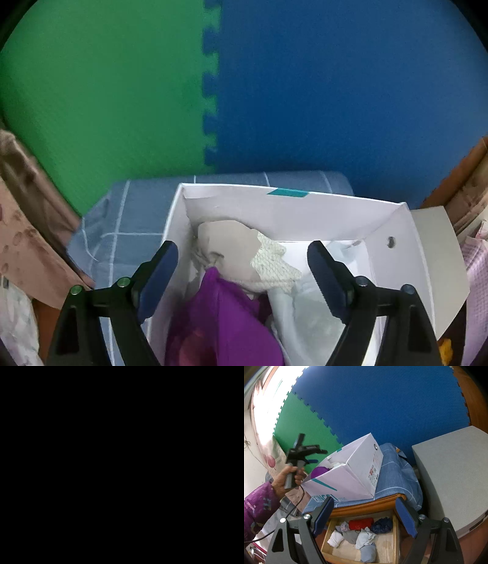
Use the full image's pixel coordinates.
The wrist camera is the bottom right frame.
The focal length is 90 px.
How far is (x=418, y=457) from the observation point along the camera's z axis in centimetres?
32.0

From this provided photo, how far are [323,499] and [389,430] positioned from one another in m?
0.502

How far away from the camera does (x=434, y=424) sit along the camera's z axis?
398mm

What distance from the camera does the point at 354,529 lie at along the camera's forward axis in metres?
0.390

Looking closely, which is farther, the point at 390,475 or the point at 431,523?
the point at 390,475

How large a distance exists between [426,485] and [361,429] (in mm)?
474

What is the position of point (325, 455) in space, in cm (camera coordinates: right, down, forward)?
(-32.9, -13.0, 72.7)

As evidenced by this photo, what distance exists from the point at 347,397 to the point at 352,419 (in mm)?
147

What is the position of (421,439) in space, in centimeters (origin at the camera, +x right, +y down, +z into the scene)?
(35.7, -20.0, 48.5)

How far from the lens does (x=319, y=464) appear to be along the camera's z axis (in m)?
0.461

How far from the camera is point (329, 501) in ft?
0.326

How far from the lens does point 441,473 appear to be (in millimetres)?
204

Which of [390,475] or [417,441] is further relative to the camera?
[417,441]

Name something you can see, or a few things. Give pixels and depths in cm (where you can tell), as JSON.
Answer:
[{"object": "blue checked cloth", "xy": [396, 478], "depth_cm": 25.5}, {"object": "red roll", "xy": [360, 523], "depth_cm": 40.0}, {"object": "light blue roll", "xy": [368, 554]}, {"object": "purple patterned sleeve", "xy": [257, 507]}, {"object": "open wooden drawer", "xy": [326, 545], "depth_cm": 35.0}]

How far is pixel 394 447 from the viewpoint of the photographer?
0.540m

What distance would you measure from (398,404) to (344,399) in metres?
0.306

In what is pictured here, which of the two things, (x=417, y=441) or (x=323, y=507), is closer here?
(x=323, y=507)

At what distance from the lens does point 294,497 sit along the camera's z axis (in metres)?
0.720
